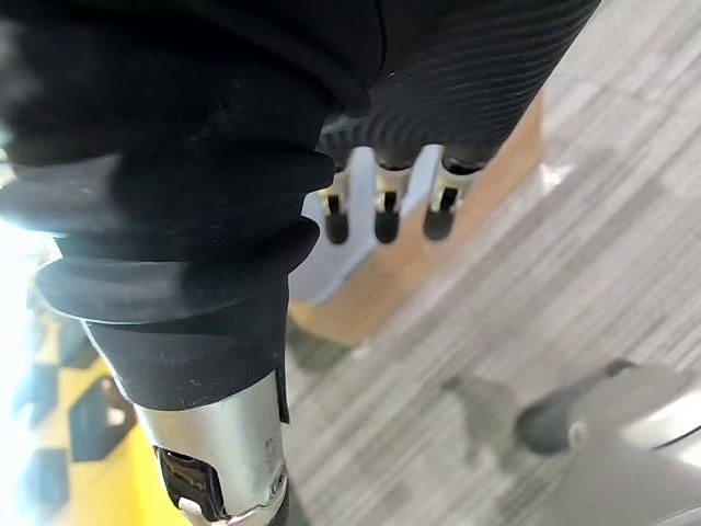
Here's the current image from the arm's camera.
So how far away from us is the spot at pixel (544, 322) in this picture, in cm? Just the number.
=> 51.6
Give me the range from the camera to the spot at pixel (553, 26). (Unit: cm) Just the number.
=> 6.1
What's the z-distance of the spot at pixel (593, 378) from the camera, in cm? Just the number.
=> 46.8
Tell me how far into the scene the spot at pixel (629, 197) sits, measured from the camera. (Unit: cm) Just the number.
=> 51.2
